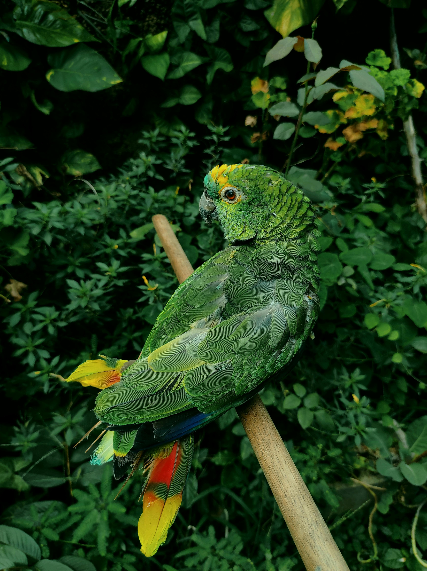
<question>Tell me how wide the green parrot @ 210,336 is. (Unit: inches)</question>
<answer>Just about 4.3 in.</answer>
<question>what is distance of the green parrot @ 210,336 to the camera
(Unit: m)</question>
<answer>The depth is 0.357 m.</answer>
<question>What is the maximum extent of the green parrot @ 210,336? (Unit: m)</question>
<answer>I'd guess 0.317 m.</answer>
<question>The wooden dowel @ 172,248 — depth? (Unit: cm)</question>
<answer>Around 48.0 cm.</answer>
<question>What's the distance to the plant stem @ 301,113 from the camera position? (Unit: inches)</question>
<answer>Somewhere near 19.4 in.</answer>
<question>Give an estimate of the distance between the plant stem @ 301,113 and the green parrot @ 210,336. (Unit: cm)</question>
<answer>Best guess: 27.8 cm.</answer>
